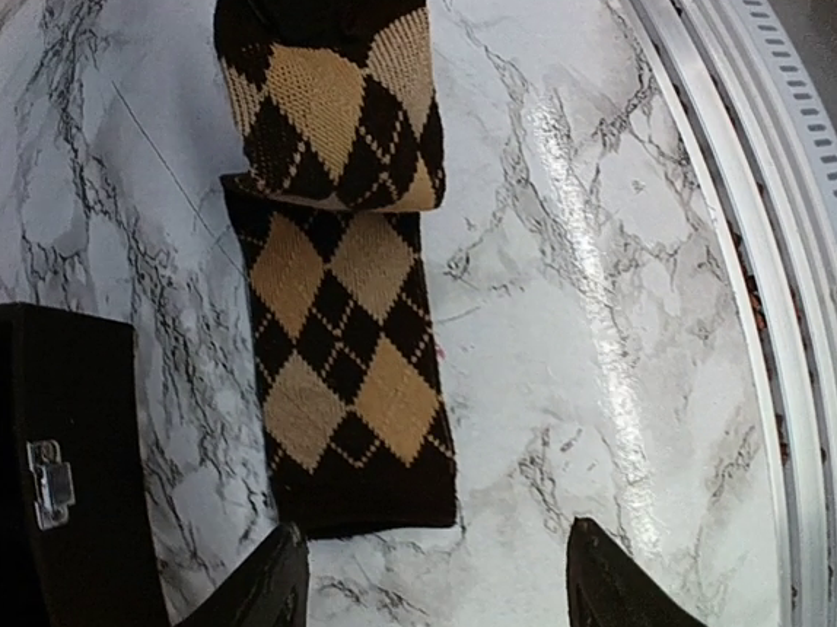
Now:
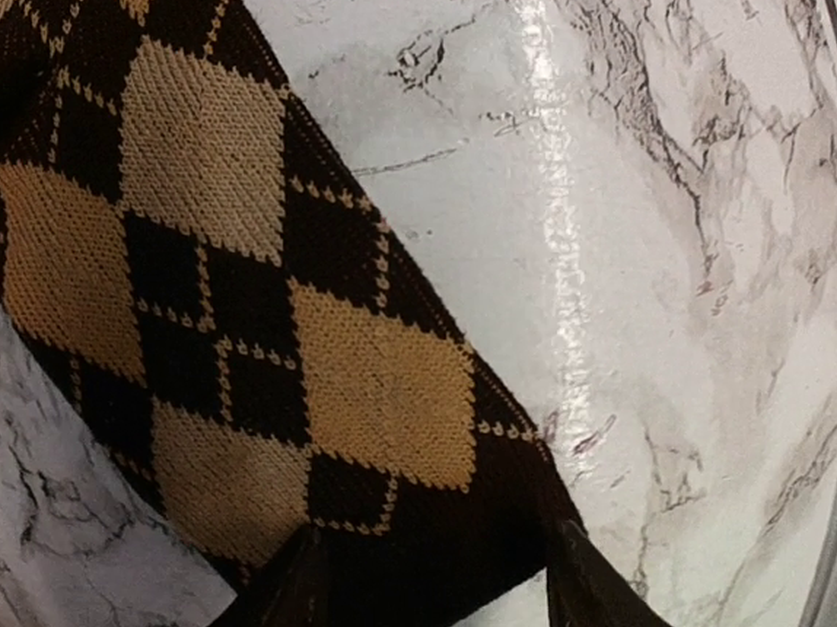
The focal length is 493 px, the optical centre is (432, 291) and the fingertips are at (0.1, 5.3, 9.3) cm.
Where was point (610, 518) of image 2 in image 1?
[591, 490]
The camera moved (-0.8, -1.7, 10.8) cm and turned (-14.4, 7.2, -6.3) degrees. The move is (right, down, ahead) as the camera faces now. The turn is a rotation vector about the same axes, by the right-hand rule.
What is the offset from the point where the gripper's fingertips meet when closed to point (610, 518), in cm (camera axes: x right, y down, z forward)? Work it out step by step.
Match in image 1: (591, 490)
Lens distortion: large, but it mostly cancels out here
Corrected for the turn = (591, 490) rotated by (14.4, -7.2, 6.3) degrees = (503, 364)
Parallax in y = 364 − 518 = -154 px
Pixels from centre = 364 − 291 = 73 px
Depth = (focal length × move down − pixels from centre × move ahead) / parallax = (493 × (-1.7) − 73 × 10.8) / (-154) = (-838.1 − 788.4) / (-154) = -1626.5 / (-154) = 10.6 cm
Right of the camera ≈ 4.3 cm
Down from the camera ≈ 5.5 cm
From the fingertips = (right, down, depth) − fingertips = (4.3, 5.5, 10.6) − (0.1, 5.3, 9.3) = (4.2, 0.2, 1.3) cm
Between the fingers? maybe
